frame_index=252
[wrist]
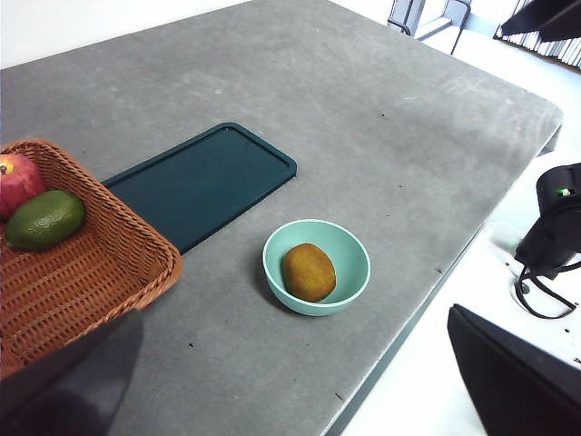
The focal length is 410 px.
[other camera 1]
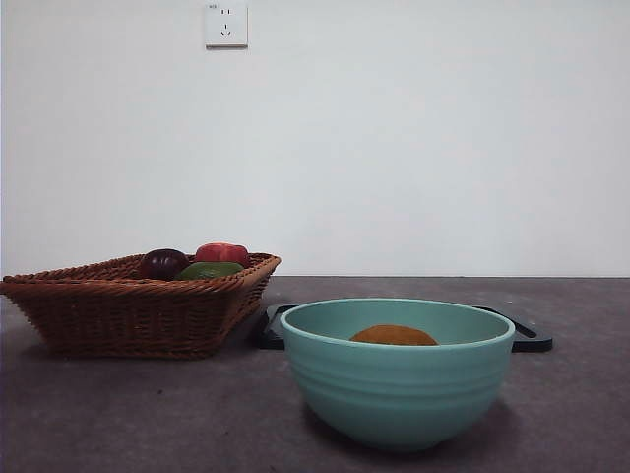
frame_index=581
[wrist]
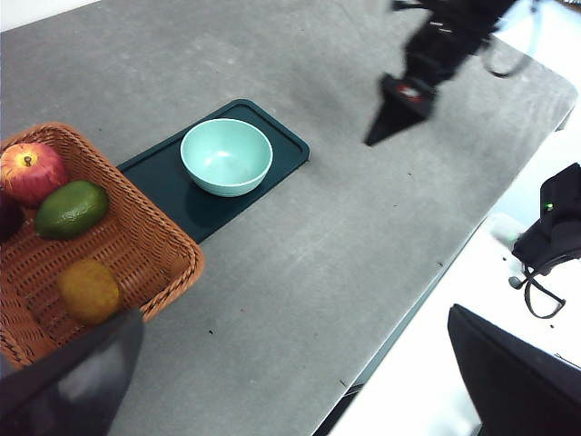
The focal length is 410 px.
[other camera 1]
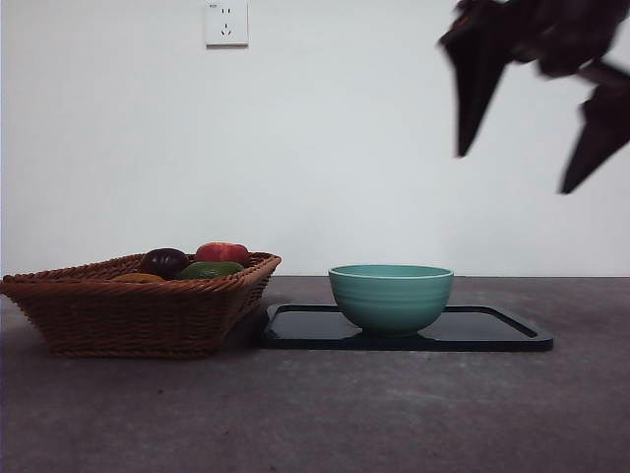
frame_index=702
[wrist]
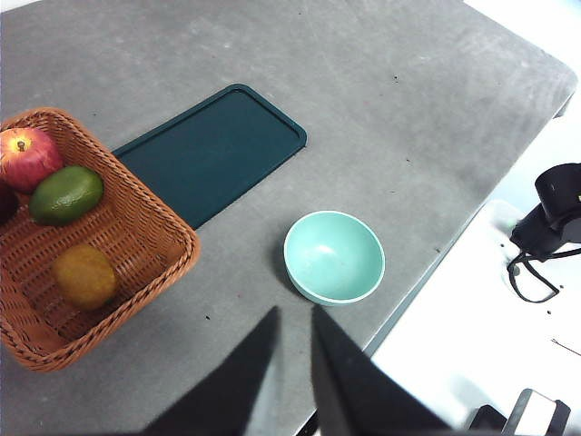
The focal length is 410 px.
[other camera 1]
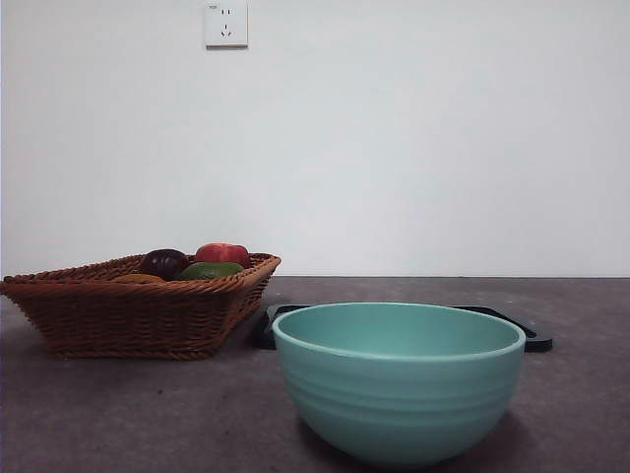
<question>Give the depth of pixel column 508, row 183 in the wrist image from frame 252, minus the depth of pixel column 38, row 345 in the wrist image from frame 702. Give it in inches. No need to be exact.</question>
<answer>12 inches</answer>
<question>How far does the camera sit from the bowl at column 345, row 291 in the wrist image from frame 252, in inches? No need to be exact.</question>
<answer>18 inches</answer>
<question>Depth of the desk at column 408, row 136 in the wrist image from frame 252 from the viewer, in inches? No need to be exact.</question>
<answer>29 inches</answer>
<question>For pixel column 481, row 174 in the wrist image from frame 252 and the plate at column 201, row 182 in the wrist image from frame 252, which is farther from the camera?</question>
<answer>pixel column 481, row 174 in the wrist image from frame 252</answer>
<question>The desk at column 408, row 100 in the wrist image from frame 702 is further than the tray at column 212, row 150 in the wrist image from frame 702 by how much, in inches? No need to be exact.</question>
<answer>5 inches</answer>
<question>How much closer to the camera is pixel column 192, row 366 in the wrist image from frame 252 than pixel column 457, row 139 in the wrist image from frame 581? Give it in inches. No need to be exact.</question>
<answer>12 inches</answer>
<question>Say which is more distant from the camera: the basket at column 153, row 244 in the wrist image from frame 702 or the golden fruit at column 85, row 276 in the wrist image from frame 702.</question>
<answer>the basket</answer>
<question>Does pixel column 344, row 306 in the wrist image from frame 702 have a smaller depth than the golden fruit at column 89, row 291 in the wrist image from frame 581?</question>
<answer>nope</answer>
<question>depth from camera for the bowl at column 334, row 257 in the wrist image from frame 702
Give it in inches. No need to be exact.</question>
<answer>21 inches</answer>
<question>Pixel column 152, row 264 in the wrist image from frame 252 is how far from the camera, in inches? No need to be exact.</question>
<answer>17 inches</answer>
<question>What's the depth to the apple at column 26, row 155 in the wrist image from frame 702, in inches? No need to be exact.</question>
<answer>18 inches</answer>
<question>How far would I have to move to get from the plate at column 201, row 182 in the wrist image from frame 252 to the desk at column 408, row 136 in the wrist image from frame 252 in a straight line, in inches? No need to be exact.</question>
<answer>15 inches</answer>
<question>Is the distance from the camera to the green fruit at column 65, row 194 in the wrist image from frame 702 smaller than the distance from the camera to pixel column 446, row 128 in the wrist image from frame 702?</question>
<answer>yep</answer>
